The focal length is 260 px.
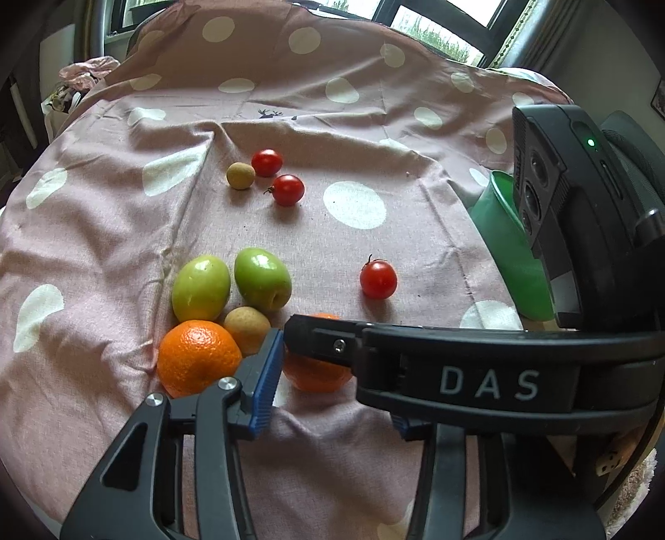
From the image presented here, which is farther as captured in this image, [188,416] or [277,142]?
[277,142]

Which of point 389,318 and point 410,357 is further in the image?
point 389,318

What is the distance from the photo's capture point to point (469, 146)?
1.543 ft

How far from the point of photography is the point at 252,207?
21.0 centimetres

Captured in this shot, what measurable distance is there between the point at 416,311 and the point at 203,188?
20.5cm

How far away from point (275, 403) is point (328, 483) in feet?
0.179

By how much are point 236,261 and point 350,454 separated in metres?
0.127

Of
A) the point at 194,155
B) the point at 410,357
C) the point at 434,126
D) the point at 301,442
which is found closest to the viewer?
the point at 410,357

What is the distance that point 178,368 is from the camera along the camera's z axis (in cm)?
9.3

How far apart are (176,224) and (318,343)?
0.125 metres

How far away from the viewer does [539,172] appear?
0.067 m

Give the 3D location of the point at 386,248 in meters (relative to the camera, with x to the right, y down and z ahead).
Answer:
(0.049, -0.022, 0.228)

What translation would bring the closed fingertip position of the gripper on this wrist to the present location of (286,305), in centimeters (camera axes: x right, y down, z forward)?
(-3.1, -1.2, 4.0)

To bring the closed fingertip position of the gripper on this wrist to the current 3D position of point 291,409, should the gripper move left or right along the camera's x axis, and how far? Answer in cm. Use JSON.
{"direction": "left", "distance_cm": 2.1}

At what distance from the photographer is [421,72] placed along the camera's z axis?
437 millimetres

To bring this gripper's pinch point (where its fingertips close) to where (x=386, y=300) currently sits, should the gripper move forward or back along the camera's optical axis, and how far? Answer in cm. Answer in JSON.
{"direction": "forward", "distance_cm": 6.5}

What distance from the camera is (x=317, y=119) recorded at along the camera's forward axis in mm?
298

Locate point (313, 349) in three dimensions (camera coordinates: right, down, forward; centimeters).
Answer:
(-0.8, 2.9, 9.4)

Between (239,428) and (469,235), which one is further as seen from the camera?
(469,235)

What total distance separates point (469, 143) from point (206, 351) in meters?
0.616

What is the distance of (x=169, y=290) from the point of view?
129mm

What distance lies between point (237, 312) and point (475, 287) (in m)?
0.197

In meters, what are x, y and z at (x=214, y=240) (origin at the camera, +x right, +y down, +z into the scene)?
(-0.092, -0.025, 0.181)

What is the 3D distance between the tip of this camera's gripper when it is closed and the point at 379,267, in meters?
0.072

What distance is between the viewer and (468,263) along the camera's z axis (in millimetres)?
221

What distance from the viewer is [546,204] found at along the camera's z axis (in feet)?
0.225

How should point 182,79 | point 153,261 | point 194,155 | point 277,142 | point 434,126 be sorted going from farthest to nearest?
point 434,126 → point 182,79 → point 277,142 → point 194,155 → point 153,261
